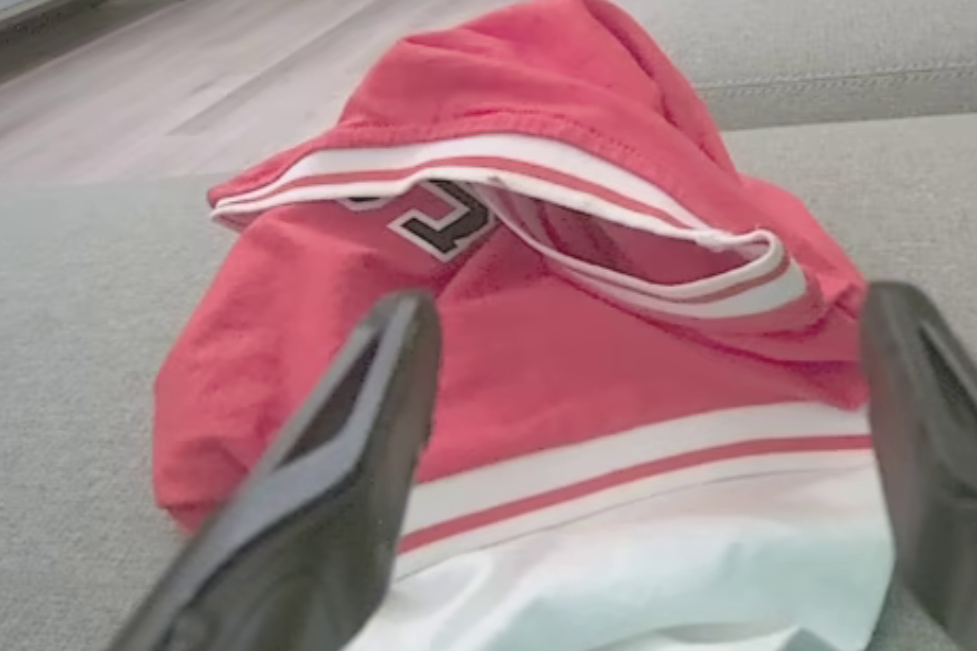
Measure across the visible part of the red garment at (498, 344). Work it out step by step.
True size: about 12.6 cm
Opposite edges: (426, 34), (541, 525)
Size in the image = sqrt((541 - 426)^2 + (525 - 34)^2) = 504 px
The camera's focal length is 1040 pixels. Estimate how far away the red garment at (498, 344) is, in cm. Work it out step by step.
Depth = focal length * true size / size in the image = 1040 * 12.6 / 504 = 26.0 cm
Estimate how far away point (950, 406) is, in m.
0.091
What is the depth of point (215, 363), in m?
0.245
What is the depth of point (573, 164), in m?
0.243
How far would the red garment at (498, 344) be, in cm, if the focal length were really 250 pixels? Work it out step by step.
Depth = focal length * true size / size in the image = 250 * 12.6 / 504 = 6.2 cm
